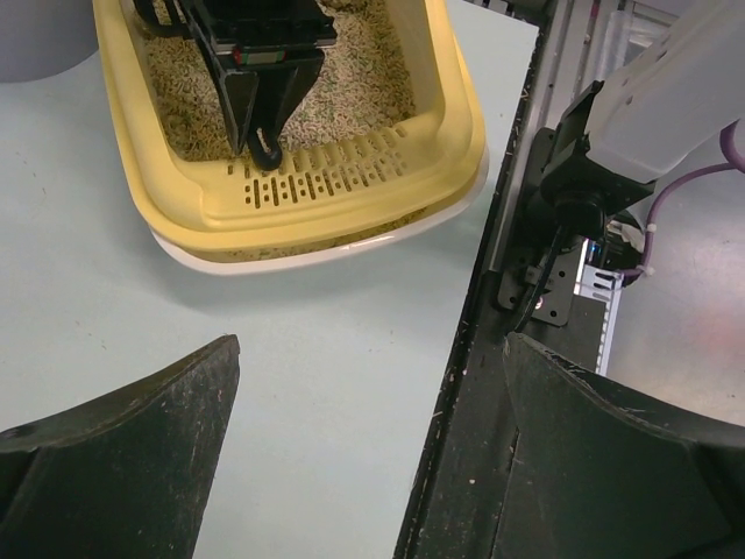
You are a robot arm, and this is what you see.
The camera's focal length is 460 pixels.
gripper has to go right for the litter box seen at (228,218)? no
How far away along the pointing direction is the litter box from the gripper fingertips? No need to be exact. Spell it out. six inches
